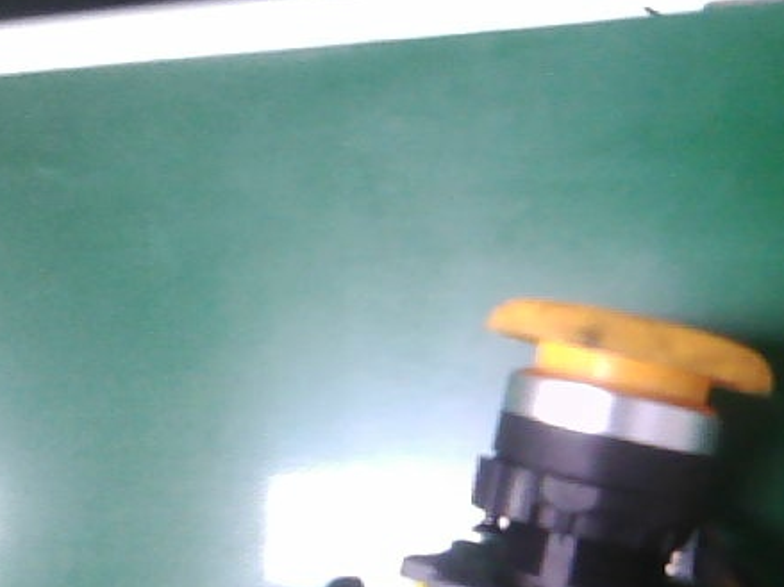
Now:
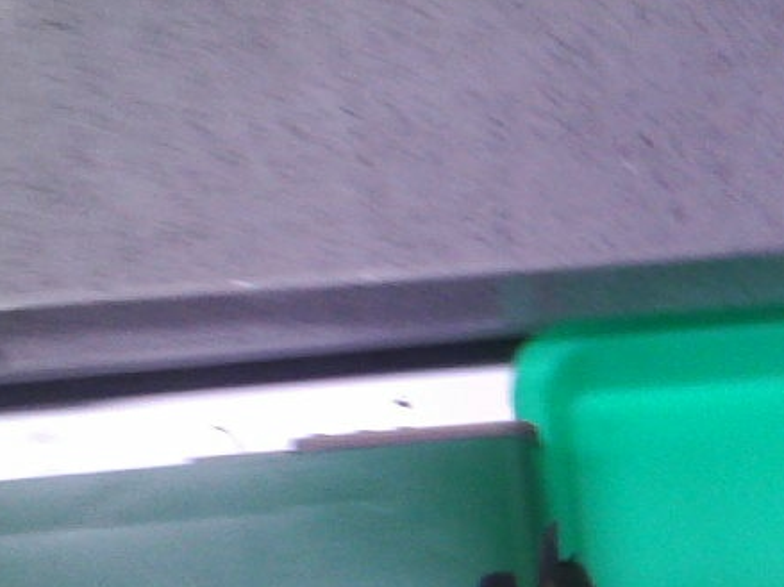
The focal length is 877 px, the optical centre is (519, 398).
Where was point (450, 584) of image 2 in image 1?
out of view
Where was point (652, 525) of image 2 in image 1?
out of view
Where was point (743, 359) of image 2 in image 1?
out of view
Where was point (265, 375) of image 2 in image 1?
out of view
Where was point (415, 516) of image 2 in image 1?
out of view
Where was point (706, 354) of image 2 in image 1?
out of view
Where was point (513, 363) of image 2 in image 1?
out of view
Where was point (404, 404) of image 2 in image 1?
out of view
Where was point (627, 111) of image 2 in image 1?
out of view
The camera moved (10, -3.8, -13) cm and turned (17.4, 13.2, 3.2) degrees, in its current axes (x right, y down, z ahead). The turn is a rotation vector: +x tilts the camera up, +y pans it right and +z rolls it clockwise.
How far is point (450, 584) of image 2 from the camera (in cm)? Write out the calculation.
In image 1: out of view, so can't triangulate
Estimated depth ≈ 26.9 cm
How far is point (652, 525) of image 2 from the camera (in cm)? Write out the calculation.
In image 1: out of view, so can't triangulate
Estimated depth ≈ 34.5 cm
